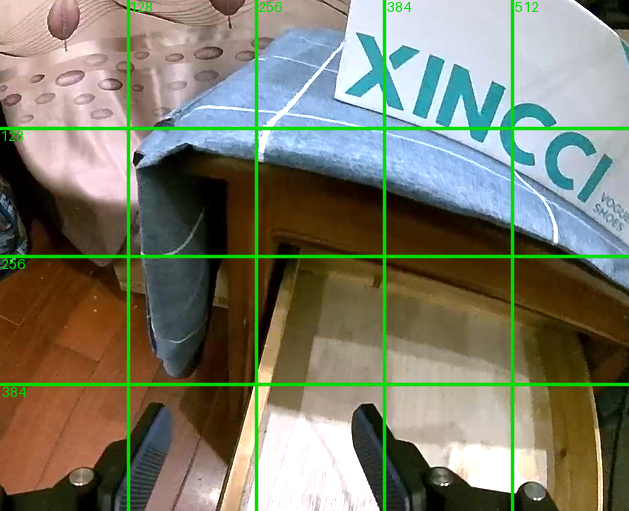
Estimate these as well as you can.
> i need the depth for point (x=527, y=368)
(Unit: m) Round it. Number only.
0.35
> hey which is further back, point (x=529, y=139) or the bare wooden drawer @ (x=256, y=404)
bare wooden drawer @ (x=256, y=404)
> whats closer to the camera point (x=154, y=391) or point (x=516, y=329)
point (x=516, y=329)
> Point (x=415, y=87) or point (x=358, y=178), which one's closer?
point (x=358, y=178)
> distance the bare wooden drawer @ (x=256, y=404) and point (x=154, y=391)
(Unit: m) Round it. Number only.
0.39
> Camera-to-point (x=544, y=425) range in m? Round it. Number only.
0.30
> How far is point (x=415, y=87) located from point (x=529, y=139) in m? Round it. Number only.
0.07
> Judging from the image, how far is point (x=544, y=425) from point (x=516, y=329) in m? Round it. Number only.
0.13
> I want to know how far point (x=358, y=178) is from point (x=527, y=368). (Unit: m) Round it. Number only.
0.37
